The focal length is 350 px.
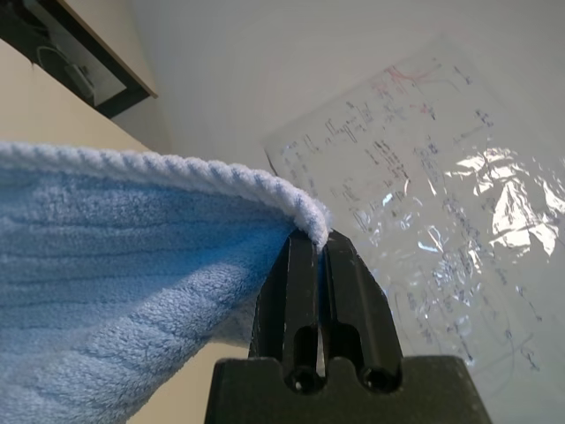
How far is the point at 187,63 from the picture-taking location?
1741 mm

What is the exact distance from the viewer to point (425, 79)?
1398 millimetres

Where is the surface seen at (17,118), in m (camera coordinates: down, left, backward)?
(-0.142, 0.407, -0.531)

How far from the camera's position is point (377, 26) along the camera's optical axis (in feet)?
4.96

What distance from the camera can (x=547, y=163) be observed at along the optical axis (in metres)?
1.19

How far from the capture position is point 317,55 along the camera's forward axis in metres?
1.56

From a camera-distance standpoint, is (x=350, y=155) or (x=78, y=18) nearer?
(x=78, y=18)

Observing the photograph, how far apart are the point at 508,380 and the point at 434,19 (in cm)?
138.4

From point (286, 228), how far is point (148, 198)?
0.06 m

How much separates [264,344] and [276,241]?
2.28 inches

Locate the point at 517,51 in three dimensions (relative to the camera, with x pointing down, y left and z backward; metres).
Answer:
(-0.611, -0.919, -1.320)

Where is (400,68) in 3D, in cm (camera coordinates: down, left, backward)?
(-59.3, -50.8, -144.0)

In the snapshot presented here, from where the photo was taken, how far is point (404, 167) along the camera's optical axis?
4.366 feet

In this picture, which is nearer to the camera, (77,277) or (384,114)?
(77,277)

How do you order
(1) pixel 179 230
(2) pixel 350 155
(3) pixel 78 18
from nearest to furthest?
(1) pixel 179 230 < (3) pixel 78 18 < (2) pixel 350 155

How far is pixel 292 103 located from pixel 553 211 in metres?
1.06

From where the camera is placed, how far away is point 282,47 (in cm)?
161.9

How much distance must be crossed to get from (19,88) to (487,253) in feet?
4.39

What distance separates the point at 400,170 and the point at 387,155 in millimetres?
84

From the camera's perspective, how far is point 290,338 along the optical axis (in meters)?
0.07

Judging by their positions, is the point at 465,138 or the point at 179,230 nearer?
the point at 179,230

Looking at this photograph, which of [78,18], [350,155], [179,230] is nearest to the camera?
[179,230]

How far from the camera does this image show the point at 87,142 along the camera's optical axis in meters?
0.70
